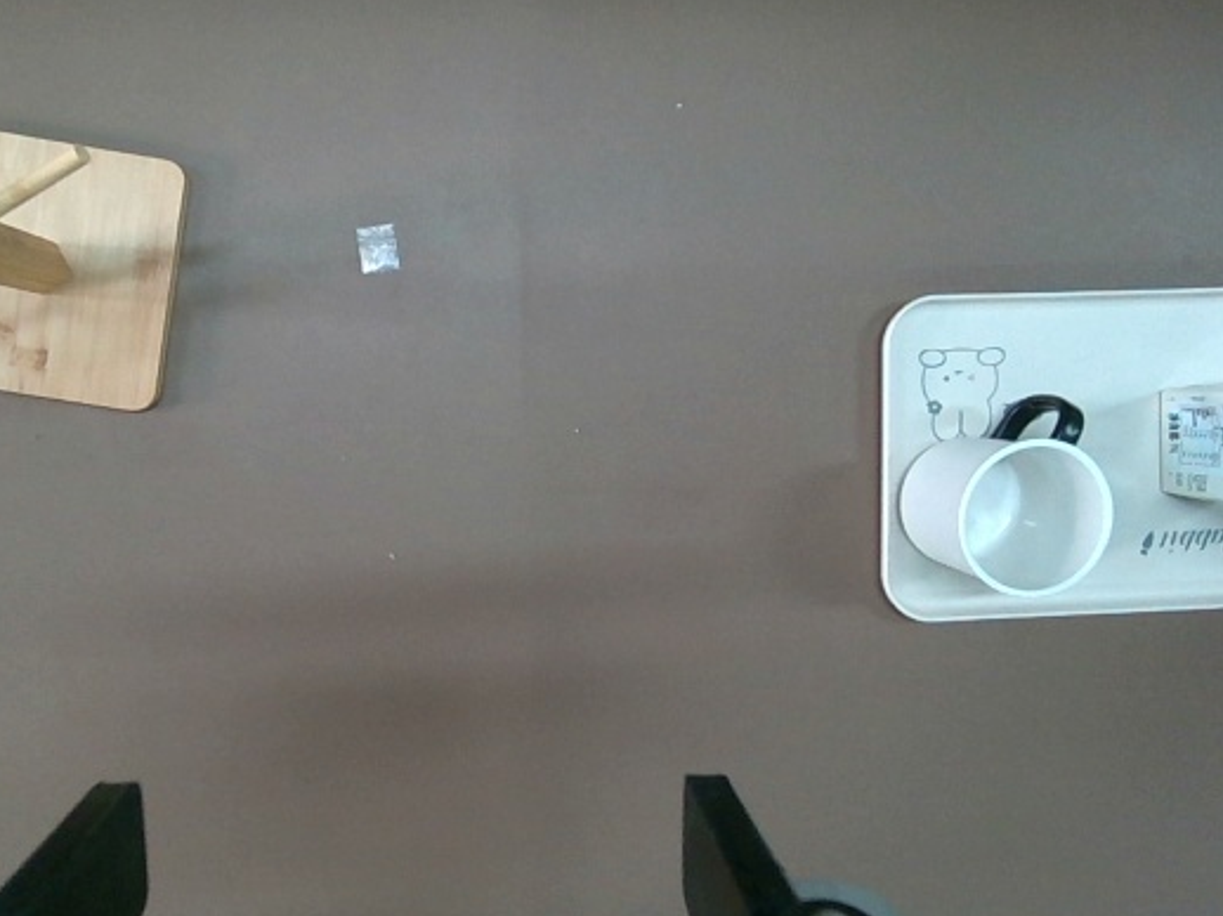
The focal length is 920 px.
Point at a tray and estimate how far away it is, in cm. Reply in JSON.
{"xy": [1096, 348], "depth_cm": 61.6}
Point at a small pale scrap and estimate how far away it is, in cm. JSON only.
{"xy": [378, 241], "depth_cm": 59.3}
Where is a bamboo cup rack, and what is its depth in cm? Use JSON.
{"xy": [48, 301], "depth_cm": 57.8}
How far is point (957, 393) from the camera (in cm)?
61.4
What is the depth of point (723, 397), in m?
0.610
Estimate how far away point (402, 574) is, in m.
0.610
